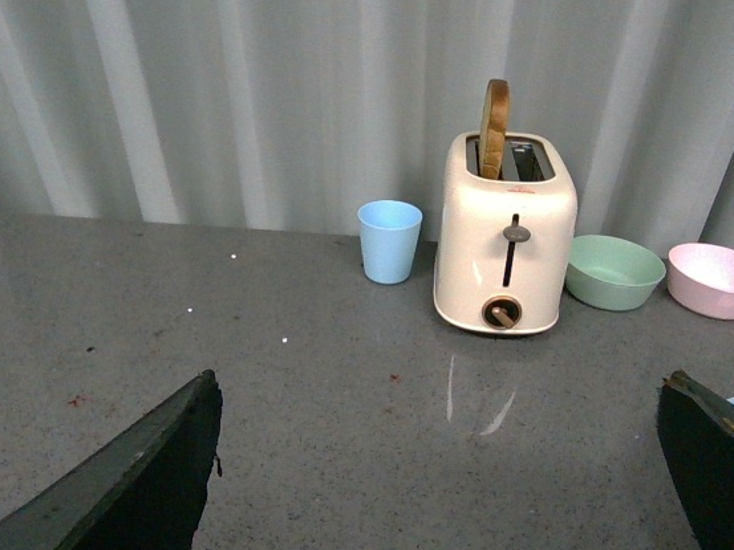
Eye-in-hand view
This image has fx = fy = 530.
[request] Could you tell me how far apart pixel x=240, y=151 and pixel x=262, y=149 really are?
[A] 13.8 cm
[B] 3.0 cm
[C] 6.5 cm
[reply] B
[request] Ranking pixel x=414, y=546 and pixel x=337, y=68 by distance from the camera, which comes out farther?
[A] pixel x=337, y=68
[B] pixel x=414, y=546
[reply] A
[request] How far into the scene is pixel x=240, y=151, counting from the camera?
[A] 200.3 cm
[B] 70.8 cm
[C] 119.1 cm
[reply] B
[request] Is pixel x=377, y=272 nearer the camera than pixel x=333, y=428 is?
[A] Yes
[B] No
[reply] B
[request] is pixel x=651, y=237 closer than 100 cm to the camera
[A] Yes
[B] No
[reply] A
